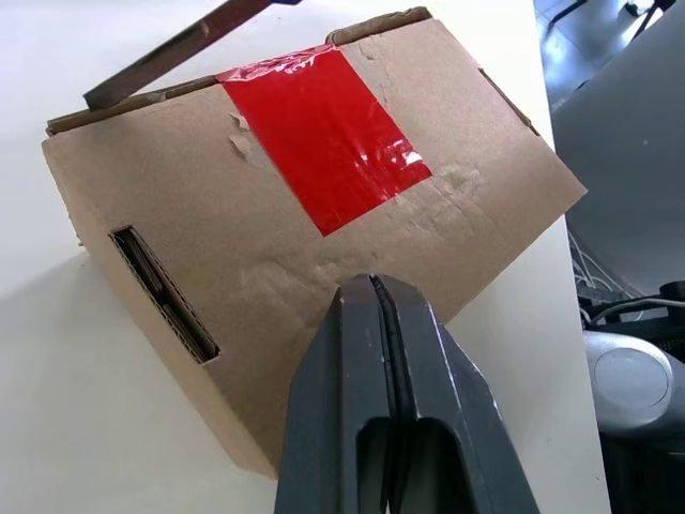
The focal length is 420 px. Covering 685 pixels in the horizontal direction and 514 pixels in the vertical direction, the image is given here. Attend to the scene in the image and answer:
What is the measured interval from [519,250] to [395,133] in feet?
0.164

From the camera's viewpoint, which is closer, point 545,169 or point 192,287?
point 192,287

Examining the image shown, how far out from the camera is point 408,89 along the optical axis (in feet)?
0.434

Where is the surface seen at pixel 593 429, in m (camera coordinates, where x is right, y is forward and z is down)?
(0.106, 0.176, 0.073)

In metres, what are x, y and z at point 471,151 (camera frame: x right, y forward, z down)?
(0.041, 0.133, -0.033)

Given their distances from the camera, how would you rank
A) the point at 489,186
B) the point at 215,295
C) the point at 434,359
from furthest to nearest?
the point at 489,186, the point at 215,295, the point at 434,359

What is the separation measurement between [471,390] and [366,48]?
0.362 ft

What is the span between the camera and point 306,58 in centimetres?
12.3

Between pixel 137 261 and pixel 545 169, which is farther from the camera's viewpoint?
pixel 545 169

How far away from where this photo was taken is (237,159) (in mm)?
103

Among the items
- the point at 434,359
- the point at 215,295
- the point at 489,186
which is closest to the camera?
the point at 434,359

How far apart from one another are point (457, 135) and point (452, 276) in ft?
0.159

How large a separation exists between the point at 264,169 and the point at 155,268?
3.5cm

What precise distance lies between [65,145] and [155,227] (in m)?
0.027

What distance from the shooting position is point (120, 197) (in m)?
0.091

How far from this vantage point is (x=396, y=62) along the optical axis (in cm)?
13.5

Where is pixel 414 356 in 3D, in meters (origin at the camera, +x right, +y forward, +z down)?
(0.011, 0.064, 0.015)

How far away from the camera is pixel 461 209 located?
0.123 m

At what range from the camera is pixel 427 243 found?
11.4cm

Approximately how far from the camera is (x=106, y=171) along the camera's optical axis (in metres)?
0.092

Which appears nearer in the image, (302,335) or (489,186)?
(302,335)

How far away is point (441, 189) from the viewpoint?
0.123 meters

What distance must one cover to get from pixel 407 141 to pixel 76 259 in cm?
11.1
